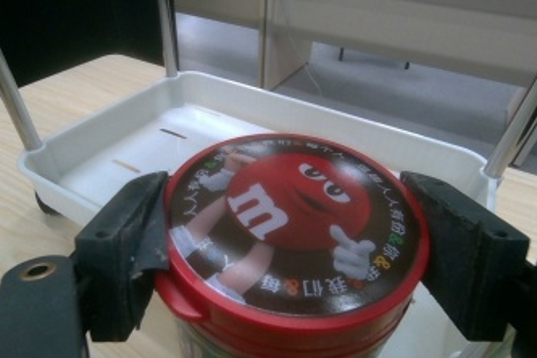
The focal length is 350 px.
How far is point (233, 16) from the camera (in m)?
1.879
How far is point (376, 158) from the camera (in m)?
0.325
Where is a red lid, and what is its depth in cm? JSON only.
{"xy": [297, 228], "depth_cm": 7.8}
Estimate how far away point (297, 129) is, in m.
0.354
